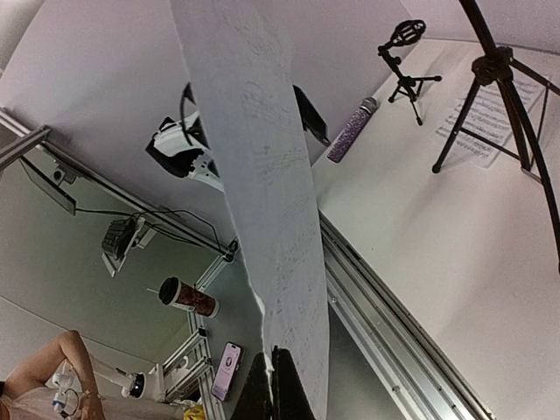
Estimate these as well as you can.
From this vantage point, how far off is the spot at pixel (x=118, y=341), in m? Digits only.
1.481

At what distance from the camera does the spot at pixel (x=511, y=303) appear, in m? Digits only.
0.355

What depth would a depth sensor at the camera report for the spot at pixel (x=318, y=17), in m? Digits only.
0.757

